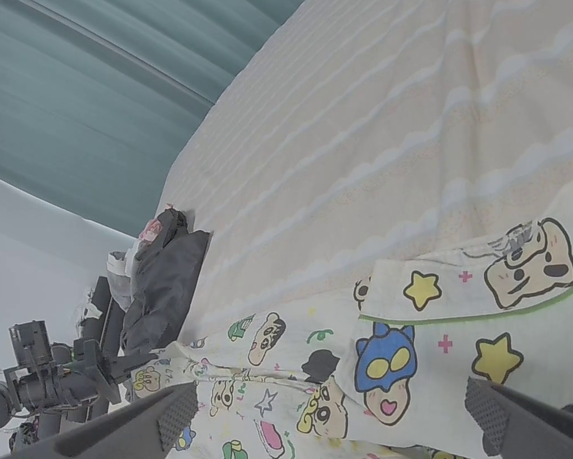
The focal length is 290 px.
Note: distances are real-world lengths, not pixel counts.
Going straight from the point at (453,394) to the point at (278,163) covers 37.3 cm.
Depth comparison of the point at (453,394) and the point at (278,163): the farther is the point at (278,163).
The point at (569,101) lies at roughly 12.1 cm from the camera.
